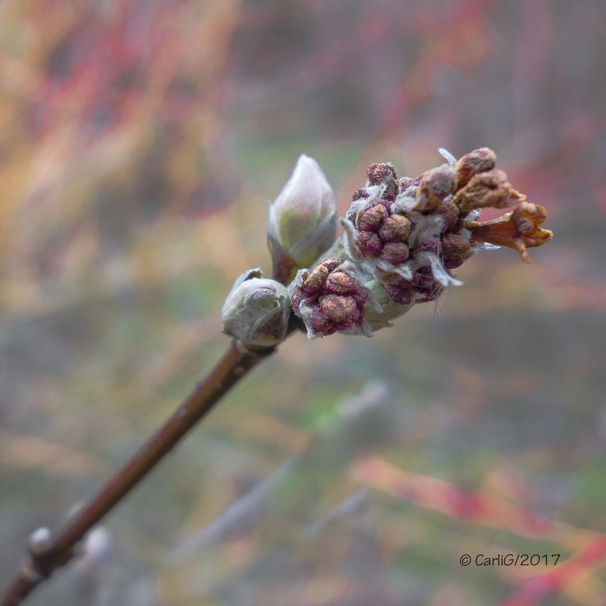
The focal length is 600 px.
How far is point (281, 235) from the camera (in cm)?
6.7
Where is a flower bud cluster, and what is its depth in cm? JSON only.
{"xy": [425, 224], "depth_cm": 5.4}
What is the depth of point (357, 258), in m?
0.058
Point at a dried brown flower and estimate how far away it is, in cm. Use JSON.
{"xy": [514, 229], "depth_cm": 5.6}
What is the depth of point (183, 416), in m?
0.070
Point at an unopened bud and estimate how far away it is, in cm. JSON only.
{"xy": [301, 220], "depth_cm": 6.6}
